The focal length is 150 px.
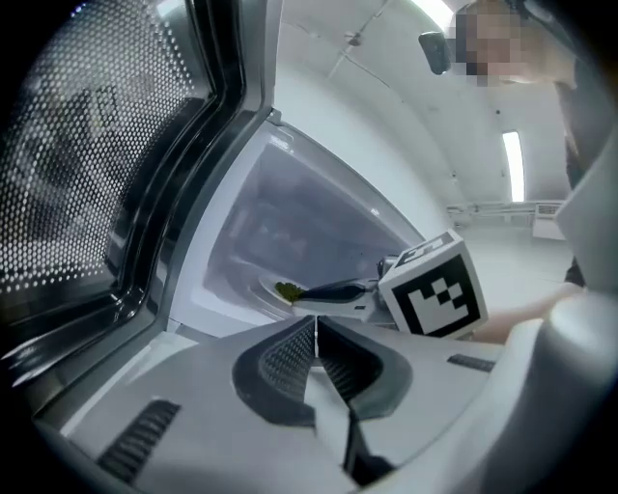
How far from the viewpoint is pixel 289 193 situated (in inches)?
10.81

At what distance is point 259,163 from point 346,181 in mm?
101

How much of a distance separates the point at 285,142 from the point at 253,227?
0.899 feet

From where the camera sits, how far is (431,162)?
1770mm

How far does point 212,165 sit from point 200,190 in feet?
0.066

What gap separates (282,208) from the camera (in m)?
0.376

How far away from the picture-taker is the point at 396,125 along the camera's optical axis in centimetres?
155.1

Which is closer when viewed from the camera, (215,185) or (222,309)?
(215,185)

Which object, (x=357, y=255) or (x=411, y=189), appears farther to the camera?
(x=411, y=189)

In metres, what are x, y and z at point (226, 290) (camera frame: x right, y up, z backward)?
(-0.114, -0.060, -0.178)

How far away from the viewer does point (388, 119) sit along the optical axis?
1515 millimetres

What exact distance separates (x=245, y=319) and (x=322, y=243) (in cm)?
31.8

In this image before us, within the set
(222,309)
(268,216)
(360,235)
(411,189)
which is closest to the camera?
(222,309)

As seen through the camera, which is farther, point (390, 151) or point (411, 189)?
point (411, 189)

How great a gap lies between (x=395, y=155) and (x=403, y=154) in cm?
22.7

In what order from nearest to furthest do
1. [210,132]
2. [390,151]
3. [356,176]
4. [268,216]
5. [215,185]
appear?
[210,132]
[215,185]
[356,176]
[268,216]
[390,151]

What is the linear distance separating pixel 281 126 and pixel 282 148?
26 millimetres

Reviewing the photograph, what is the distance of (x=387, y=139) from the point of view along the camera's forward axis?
1.528 meters

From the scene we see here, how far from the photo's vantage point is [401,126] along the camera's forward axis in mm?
1529

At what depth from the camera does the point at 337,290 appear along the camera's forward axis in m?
0.184

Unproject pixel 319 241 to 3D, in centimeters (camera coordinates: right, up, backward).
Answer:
(2.5, 1.5, -42.5)

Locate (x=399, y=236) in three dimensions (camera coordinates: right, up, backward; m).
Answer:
(0.136, 0.016, -0.204)

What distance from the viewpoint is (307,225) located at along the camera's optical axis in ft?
1.336
